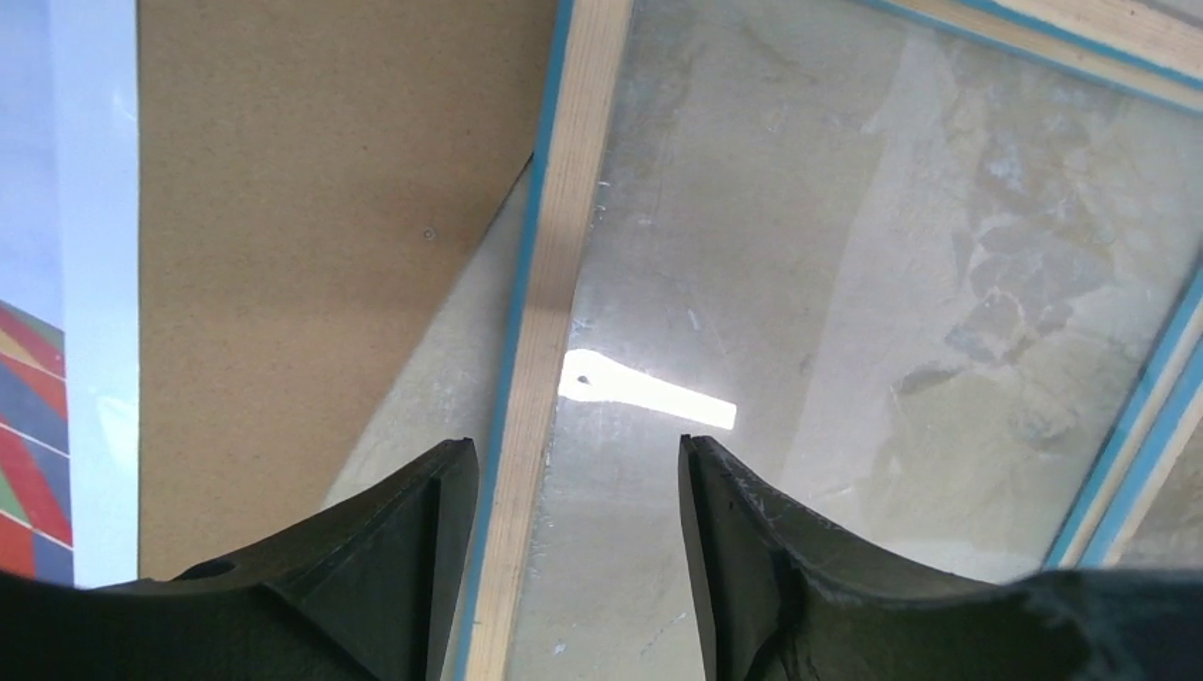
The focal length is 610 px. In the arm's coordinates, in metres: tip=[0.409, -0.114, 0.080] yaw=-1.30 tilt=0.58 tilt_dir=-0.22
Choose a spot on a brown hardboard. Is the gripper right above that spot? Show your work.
Brown hardboard: pixel (339, 114)
Going straight down, the gripper lands at: (543, 384)
Gap right in the image ≈ -0.050 m
Gap up in the image ≈ 0.077 m
Image right, in the arm's axes = (cos(yaw), sin(yaw)) = (cos(-1.30), sin(-1.30)) = (0.267, -0.964)
Image up, in the arm's axes = (-sin(yaw), cos(yaw)) = (0.964, 0.267)
Move = gap right * image right + gap up * image up = -0.050 * (0.267, -0.964) + 0.077 * (0.964, 0.267) = (0.061, 0.069) m
Goal = tip + move = (0.409, -0.114) + (0.061, 0.069) = (0.470, -0.045) m
Length of the move = sqrt(0.061^2 + 0.069^2) = 0.092 m
Lined up (within 0.02 m)? 0.092 >= 0.02, so no
